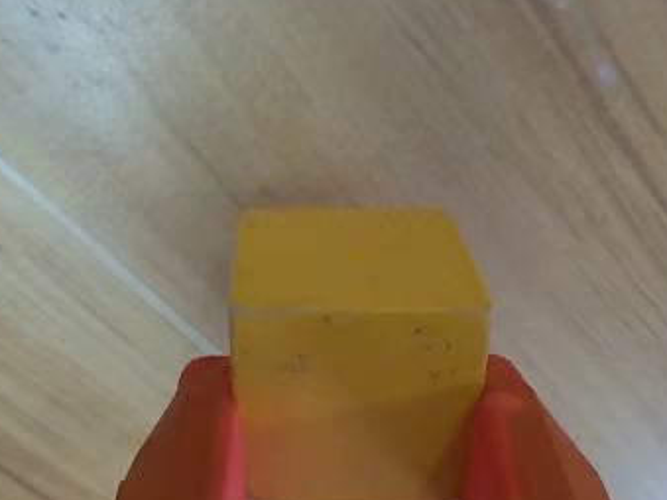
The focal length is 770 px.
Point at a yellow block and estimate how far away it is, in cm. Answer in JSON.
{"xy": [363, 308], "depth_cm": 12.0}
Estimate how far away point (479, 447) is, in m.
0.13
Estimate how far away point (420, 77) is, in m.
0.15
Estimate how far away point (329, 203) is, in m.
0.16
